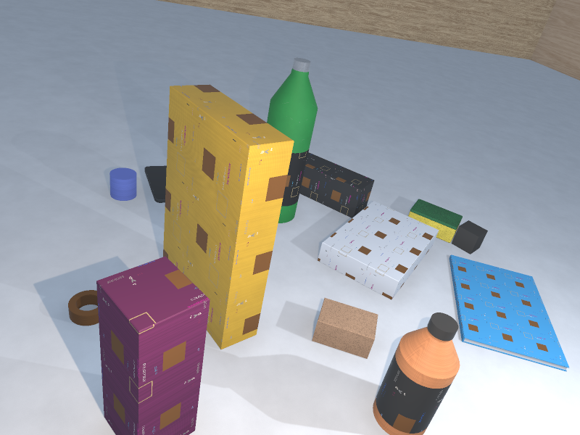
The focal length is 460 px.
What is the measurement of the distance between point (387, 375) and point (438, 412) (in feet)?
0.365

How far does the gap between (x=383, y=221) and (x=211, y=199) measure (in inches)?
18.10

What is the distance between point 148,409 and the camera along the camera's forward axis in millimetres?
429

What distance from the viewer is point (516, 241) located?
1.031m

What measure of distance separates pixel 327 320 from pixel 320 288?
0.124 meters

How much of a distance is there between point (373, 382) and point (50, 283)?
48.5 cm

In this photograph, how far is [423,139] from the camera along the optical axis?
1.514m

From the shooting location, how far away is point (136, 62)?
65.99 inches

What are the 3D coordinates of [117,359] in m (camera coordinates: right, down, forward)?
(-0.161, 0.132, 0.424)

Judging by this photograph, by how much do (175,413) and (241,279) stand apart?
0.168 m

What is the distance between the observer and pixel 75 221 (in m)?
0.803

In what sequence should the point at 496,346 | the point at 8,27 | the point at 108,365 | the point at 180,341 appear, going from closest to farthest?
the point at 180,341 → the point at 108,365 → the point at 496,346 → the point at 8,27

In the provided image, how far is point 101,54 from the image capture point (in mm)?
1691

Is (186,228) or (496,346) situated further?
(496,346)

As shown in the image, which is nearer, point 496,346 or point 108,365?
point 108,365

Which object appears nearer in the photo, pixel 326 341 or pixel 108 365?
pixel 108 365

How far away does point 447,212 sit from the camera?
99.9 centimetres

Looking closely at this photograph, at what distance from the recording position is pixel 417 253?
83.6cm

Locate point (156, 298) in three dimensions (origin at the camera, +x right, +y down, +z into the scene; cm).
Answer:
(-11.7, 7.1, 40.1)

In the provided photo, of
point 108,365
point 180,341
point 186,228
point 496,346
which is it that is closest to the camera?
point 180,341

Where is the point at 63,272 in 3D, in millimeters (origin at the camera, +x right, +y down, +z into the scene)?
(-344, 83, 692)

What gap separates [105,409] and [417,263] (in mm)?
582

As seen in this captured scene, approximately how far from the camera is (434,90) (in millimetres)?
2150
